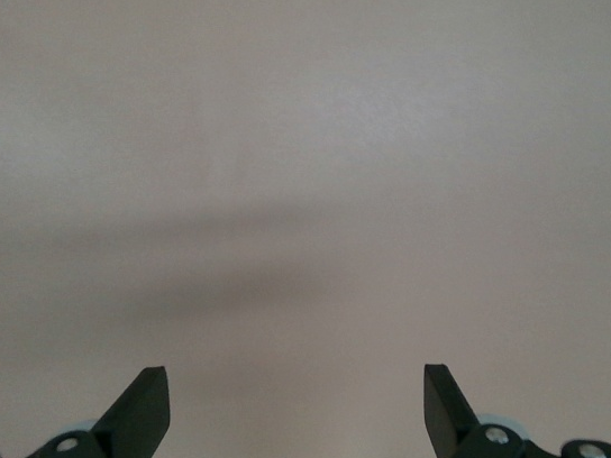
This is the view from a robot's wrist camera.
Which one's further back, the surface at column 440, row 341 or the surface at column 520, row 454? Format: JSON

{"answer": "surface at column 440, row 341"}

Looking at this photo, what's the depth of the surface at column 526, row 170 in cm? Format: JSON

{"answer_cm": 54.9}

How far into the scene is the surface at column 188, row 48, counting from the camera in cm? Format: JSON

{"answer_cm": 53.7}

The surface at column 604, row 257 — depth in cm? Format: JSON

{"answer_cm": 56.5}

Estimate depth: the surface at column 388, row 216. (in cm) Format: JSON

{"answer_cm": 56.6}

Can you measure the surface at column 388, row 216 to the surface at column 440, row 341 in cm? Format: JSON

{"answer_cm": 19.1}

